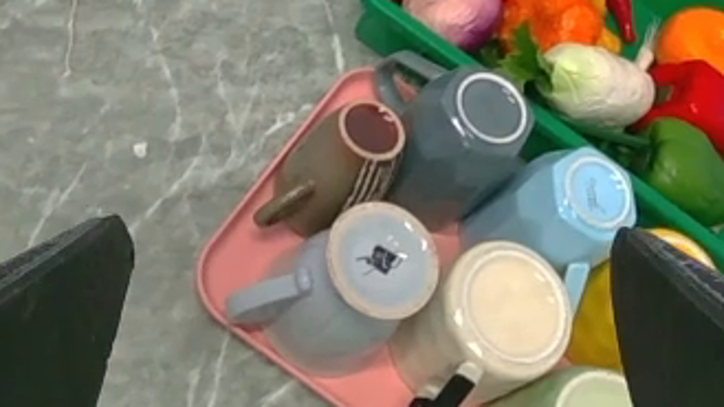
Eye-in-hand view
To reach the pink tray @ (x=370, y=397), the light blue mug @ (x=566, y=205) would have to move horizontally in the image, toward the left.
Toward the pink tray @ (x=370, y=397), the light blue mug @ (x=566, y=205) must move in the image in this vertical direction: down.
